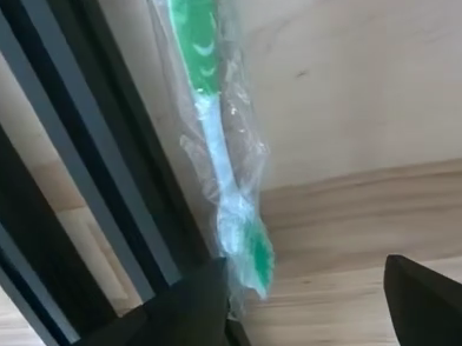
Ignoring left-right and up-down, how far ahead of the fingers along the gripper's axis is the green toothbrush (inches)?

0.5

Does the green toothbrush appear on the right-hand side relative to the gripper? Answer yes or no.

No

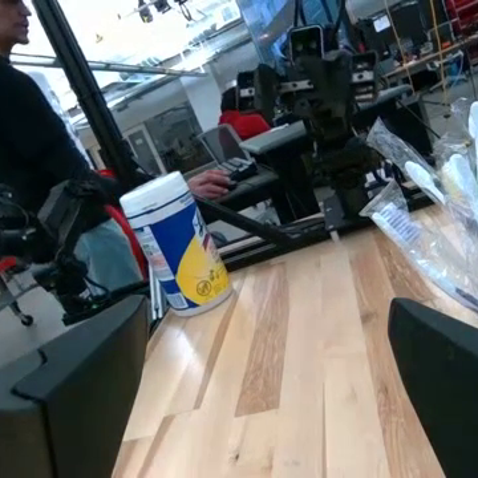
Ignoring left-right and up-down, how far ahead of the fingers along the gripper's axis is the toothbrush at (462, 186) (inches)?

7.1

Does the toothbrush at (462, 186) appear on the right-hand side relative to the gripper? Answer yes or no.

Yes

